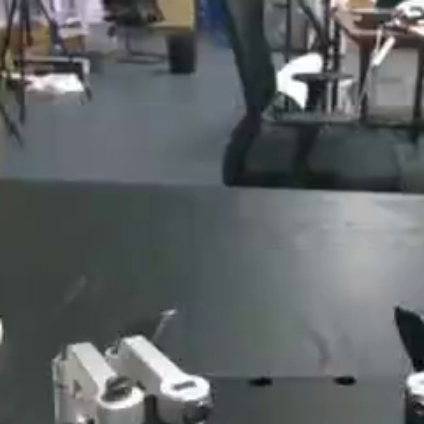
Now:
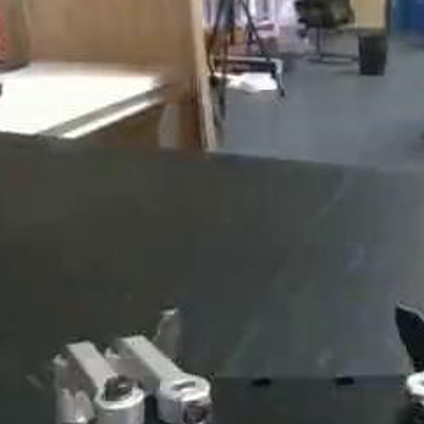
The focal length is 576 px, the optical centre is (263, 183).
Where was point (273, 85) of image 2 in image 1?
[79, 86]
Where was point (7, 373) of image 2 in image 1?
out of view
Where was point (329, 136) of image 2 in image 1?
[138, 138]
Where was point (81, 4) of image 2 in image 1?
out of view
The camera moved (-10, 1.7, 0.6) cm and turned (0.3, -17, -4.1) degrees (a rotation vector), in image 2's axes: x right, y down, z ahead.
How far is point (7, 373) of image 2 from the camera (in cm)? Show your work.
In image 1: out of view, so can't triangulate
Estimated depth ≈ 34.9 cm
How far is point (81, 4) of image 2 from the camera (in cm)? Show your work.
In image 1: out of view, so can't triangulate
Estimated depth ≈ 164.7 cm
